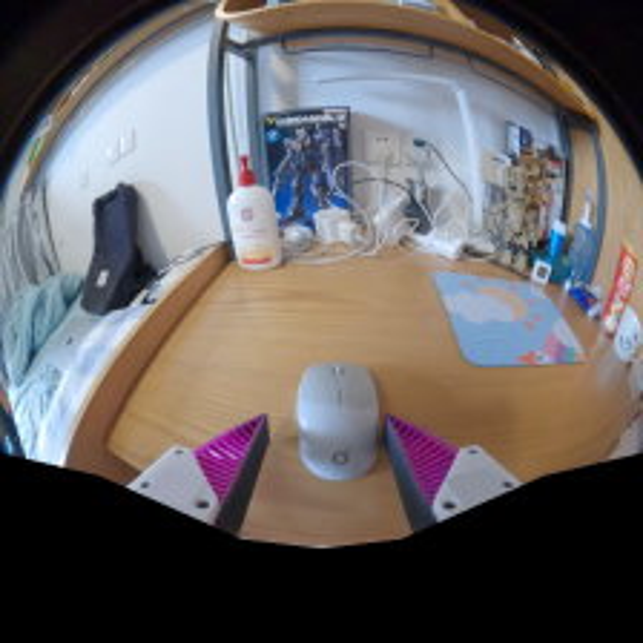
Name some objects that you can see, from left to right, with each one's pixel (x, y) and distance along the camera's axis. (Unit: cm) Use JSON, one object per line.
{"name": "white pump bottle", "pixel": [254, 225], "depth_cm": 37.5}
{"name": "robot model kit box", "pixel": [302, 147], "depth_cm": 44.0}
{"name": "white power adapter", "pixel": [325, 222], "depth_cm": 48.0}
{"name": "white power adapter", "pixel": [348, 231], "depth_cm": 46.2}
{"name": "white wall socket", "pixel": [380, 147], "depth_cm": 47.3}
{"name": "white power adapter", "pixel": [388, 219], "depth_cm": 43.5}
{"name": "white wall socket", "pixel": [420, 153], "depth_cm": 45.7}
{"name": "white power strip", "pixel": [432, 242], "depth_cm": 44.0}
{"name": "blue mouse pad", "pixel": [498, 322], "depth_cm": 28.8}

